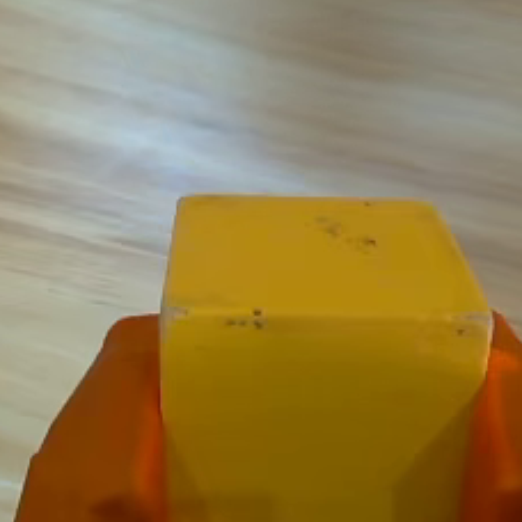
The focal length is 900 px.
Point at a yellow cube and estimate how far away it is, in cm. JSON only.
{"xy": [326, 321], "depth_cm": 11.5}
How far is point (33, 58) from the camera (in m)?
0.255
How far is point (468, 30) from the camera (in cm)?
24.9
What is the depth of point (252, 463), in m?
0.124
